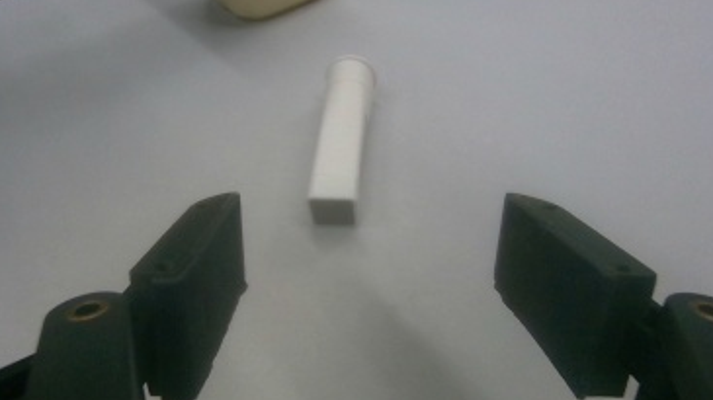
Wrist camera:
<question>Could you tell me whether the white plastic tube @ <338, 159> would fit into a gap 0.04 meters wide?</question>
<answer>yes</answer>
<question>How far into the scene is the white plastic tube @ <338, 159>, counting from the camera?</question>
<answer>171 millimeters</answer>
